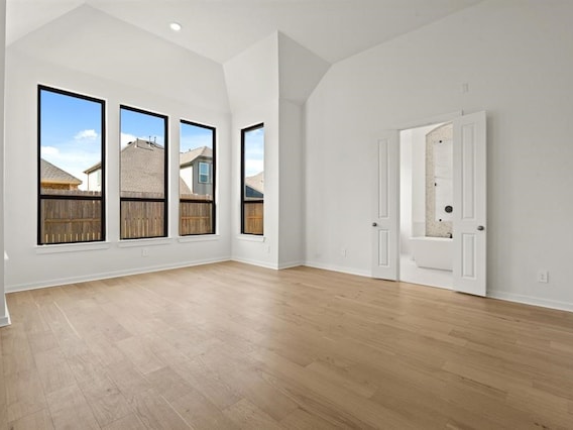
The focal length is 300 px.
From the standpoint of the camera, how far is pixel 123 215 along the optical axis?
4.82 meters

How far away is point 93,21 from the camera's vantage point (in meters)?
3.87

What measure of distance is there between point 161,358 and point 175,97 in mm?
4612

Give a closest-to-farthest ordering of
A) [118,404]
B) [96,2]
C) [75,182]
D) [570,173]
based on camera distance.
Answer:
1. [118,404]
2. [570,173]
3. [96,2]
4. [75,182]

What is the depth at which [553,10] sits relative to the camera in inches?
123

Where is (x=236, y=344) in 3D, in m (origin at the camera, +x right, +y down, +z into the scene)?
(-0.38, 1.00, 2.28)

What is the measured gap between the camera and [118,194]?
4.66 m

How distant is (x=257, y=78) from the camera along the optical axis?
5110 mm

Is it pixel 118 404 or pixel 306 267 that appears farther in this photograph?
pixel 306 267

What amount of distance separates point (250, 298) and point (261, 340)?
3.83 feet

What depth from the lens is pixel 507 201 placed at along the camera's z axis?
3.40m

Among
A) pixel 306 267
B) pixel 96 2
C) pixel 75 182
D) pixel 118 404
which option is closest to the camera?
pixel 118 404

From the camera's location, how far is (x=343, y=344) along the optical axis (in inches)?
89.4

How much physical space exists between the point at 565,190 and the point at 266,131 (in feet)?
13.9

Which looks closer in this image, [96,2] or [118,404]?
[118,404]

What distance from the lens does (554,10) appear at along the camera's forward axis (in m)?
3.11

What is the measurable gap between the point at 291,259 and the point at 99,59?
427 centimetres

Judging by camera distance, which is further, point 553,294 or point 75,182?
point 75,182

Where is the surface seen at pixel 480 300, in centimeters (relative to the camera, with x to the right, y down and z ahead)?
(222, 97, 339)

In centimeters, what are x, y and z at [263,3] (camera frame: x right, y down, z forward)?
(-29, -268, 376)

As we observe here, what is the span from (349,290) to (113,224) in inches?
145

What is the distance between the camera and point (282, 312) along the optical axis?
9.86 ft

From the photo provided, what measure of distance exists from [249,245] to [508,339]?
4253mm
